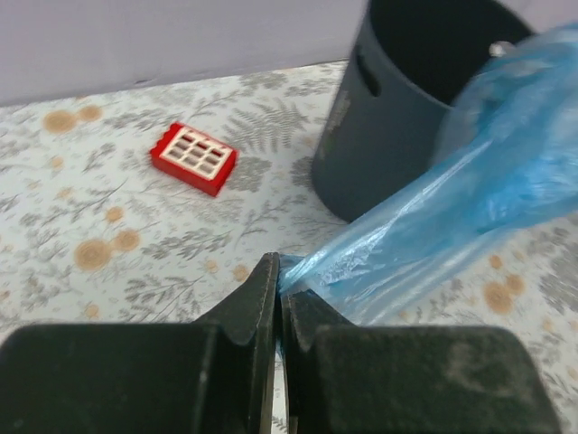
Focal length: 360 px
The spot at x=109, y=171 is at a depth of 18 in.
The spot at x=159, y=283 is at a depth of 16 in.
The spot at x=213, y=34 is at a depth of 20 in.
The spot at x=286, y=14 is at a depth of 21 in.
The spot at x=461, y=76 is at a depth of 16 in.
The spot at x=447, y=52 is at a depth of 16 in.
